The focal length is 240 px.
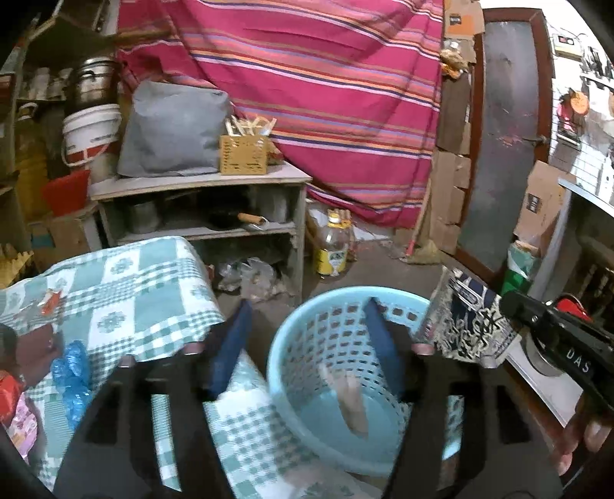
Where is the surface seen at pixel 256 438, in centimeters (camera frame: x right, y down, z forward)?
(-4.1, 16.1, 14.5)

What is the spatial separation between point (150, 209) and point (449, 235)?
5.741 ft

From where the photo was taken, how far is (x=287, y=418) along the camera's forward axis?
0.15 metres

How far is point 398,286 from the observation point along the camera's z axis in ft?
3.92

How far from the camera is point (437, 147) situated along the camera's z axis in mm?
1382

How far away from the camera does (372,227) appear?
5.022ft

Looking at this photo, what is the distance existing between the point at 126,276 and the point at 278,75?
99.6 cm

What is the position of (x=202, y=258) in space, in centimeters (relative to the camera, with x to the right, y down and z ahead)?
(-45.5, 5.9, 96.9)

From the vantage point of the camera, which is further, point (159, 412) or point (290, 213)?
point (290, 213)

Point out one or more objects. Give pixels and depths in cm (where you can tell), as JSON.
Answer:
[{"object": "pink wrapper", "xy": [23, 426]}, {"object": "crumpled blue plastic bag", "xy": [71, 369]}, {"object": "table", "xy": [127, 284], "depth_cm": 30.8}, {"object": "grey cushion", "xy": [173, 131], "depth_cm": 63.9}, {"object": "red packet", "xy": [8, 392]}, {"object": "laundry basket", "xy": [307, 346], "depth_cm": 29.9}]

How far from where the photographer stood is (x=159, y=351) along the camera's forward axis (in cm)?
21.4

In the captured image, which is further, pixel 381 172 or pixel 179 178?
pixel 381 172

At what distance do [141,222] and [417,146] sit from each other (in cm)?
149.0

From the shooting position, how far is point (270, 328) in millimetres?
892

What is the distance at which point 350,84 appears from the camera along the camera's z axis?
3.227 feet

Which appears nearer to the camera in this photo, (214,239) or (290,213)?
(290,213)

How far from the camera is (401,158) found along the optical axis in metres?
1.25

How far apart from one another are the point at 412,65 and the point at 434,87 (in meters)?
0.22
